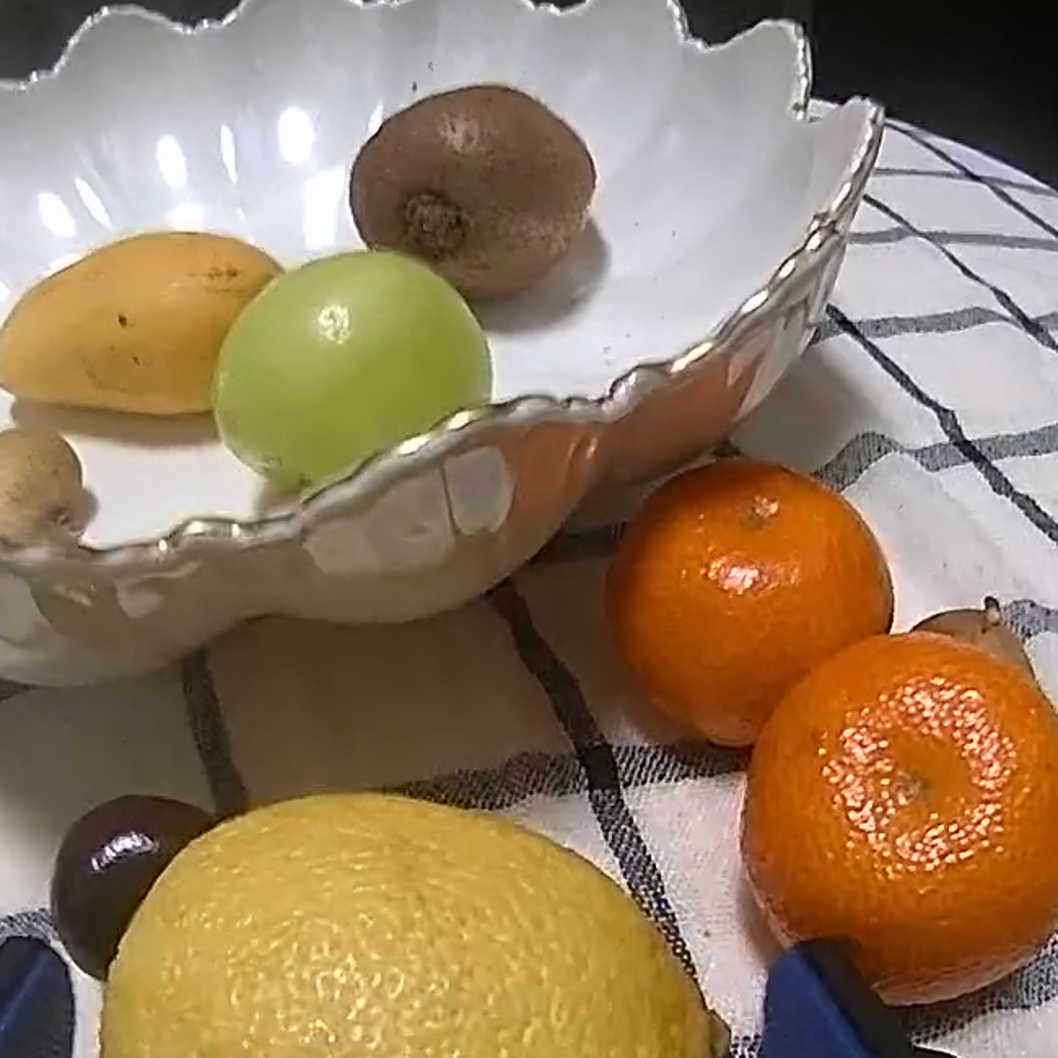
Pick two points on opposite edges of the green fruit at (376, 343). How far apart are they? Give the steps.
True size ≈ 4.7 cm
Edges: (216, 426), (464, 299)
Size in pixels = √((464 - 216)² + (426 - 299)²) = 279 px
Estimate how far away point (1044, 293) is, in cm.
24.1
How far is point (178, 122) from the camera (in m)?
0.29
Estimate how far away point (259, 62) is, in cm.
28.7
